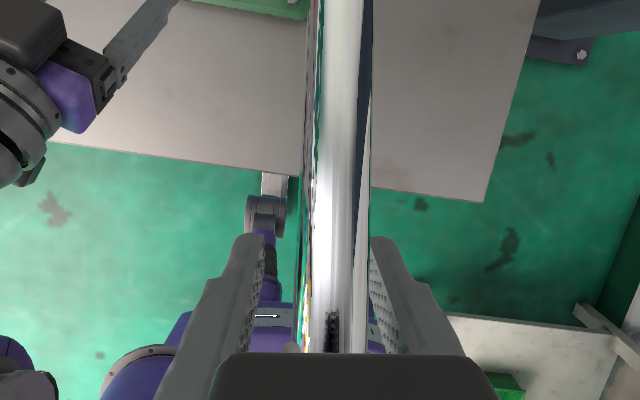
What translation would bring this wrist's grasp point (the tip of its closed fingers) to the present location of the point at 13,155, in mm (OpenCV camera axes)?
(-160, -45, 51)

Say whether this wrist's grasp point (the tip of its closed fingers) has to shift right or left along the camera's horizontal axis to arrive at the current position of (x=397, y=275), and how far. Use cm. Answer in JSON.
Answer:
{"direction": "right", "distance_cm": 2.7}

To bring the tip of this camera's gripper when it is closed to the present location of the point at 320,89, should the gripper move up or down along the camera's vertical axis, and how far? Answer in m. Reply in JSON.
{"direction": "up", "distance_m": 0.045}

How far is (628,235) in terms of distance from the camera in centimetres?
144.2

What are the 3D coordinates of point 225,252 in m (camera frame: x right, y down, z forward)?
(-0.328, 0.182, 1.428)

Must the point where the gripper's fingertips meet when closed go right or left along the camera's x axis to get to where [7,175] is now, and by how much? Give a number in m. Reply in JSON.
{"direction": "left", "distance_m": 0.163}

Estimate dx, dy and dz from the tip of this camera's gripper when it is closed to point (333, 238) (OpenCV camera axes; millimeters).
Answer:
(5, -14, -86)

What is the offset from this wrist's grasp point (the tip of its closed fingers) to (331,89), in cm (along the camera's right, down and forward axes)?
(0.4, -4.5, -8.1)

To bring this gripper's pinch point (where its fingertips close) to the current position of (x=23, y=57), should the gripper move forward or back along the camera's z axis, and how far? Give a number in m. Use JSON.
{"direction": "forward", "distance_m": 0.051}

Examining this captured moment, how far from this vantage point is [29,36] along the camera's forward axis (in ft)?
0.710

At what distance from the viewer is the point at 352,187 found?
3.30 inches

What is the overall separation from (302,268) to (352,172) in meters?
0.022

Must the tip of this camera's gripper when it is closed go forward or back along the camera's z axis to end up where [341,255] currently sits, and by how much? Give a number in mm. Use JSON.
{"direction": "back", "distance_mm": 86}

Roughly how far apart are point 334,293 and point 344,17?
0.058 metres

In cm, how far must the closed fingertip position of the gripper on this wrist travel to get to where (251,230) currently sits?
74.2

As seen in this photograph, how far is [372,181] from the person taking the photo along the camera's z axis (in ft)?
1.710

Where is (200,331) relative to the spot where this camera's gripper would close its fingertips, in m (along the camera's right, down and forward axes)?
(-0.027, 0.011, -0.066)

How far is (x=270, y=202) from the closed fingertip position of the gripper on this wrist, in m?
0.782

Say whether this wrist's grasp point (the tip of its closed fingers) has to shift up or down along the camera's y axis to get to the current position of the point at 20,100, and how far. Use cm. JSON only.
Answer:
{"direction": "up", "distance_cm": 7.5}
